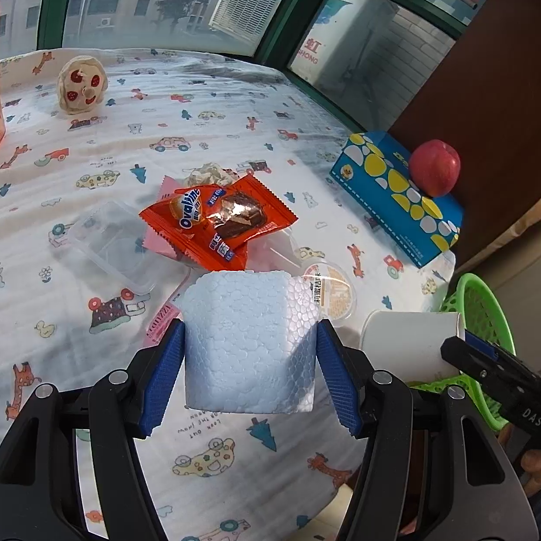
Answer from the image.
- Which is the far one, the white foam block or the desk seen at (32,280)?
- the desk
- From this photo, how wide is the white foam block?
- 5.7 cm
